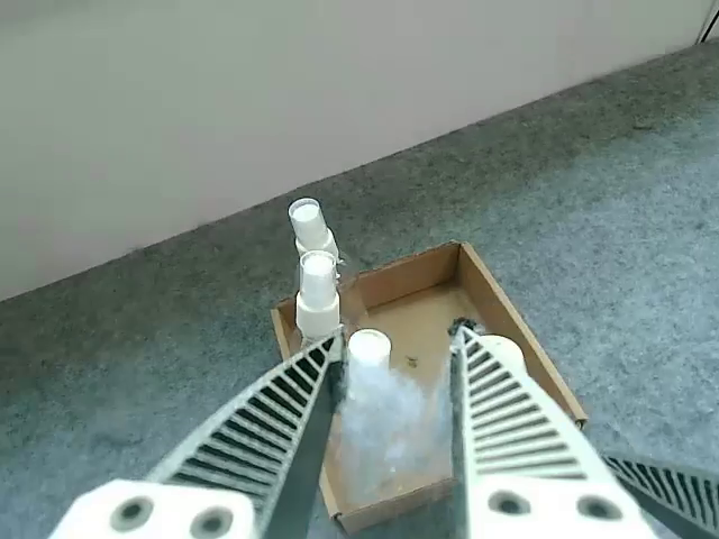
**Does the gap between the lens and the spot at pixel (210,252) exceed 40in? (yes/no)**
no

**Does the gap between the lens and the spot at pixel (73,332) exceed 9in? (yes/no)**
yes

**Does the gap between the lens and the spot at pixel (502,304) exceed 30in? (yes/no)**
no

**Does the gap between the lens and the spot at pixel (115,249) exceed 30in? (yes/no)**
no

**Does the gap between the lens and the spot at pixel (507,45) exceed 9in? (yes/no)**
yes

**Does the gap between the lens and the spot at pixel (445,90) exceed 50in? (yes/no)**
no

